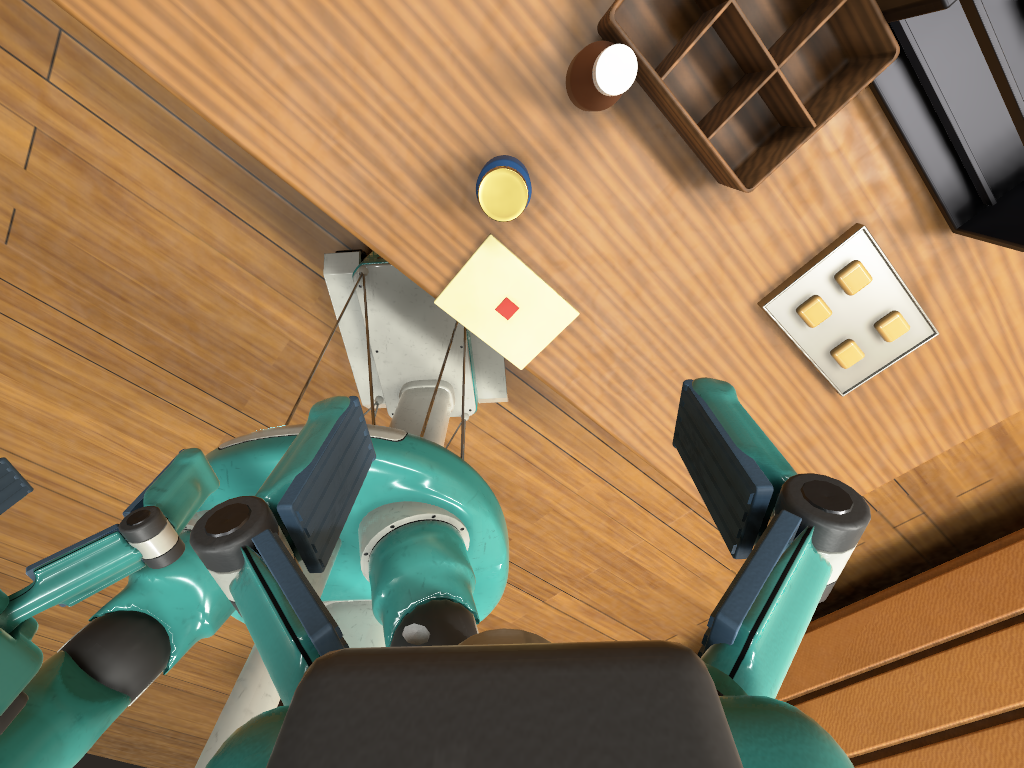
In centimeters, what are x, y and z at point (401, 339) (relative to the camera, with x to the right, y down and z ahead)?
(-32.8, -13.2, 128.7)

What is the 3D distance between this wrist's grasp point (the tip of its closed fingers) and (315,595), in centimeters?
7.4

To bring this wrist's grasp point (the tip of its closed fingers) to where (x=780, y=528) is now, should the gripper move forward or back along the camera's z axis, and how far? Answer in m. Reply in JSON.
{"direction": "back", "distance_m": 0.054}

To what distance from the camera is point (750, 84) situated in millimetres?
423

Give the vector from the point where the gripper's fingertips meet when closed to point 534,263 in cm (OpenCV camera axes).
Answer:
(2.7, -16.7, 42.5)

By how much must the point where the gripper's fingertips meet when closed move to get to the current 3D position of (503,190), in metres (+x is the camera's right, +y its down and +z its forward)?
(-0.011, -0.204, 0.296)

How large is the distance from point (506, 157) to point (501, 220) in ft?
0.25

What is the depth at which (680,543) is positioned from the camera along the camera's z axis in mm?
2116

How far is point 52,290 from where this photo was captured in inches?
56.53

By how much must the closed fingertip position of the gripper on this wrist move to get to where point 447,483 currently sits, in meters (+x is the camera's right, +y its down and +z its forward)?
(-0.094, 0.130, 0.478)

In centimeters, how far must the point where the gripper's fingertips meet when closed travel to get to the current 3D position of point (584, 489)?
187.0

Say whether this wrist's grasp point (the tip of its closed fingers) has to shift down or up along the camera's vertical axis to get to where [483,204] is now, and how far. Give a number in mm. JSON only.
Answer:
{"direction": "up", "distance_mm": 193}

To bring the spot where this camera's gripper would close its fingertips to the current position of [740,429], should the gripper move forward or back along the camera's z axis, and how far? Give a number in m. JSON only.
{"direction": "back", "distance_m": 0.031}

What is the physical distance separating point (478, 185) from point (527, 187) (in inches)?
2.26

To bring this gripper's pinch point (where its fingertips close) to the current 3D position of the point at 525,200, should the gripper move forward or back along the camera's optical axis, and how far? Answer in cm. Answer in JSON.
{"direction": "forward", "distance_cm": 30.1}

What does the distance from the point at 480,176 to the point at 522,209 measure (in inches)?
2.34

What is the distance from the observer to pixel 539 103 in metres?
0.47

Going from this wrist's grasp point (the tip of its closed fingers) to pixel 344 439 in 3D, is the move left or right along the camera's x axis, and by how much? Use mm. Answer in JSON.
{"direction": "left", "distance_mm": 49}

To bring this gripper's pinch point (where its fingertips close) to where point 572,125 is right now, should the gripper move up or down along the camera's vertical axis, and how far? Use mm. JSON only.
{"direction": "up", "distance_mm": 297}

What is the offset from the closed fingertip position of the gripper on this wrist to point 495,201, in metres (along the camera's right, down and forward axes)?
(-0.019, -0.195, 0.301)
